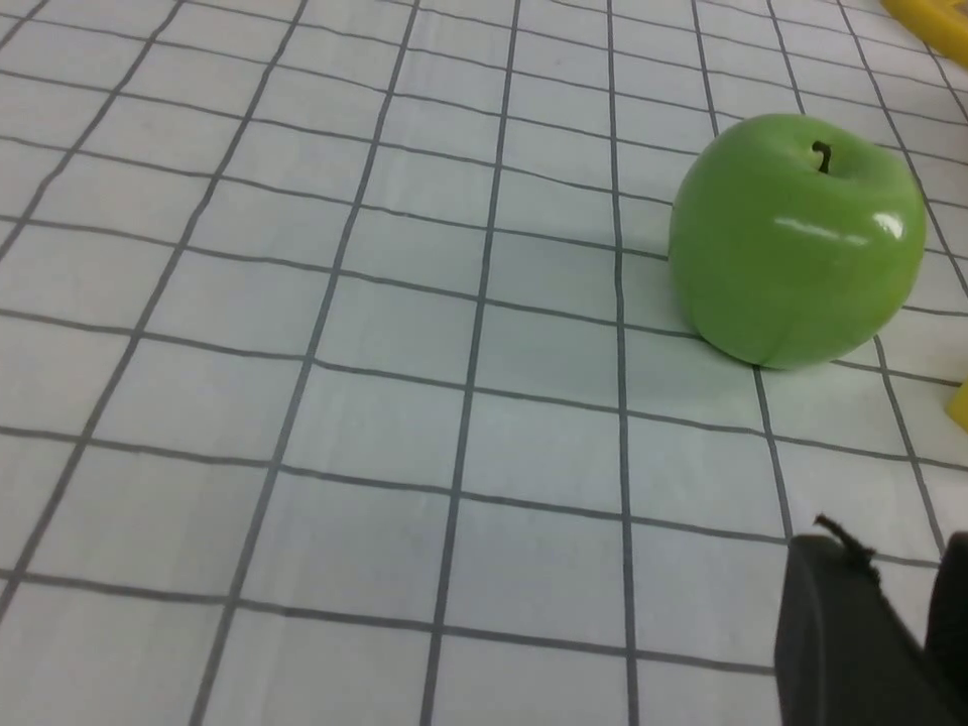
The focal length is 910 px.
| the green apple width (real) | 78 millimeters |
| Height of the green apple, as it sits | 71 millimeters |
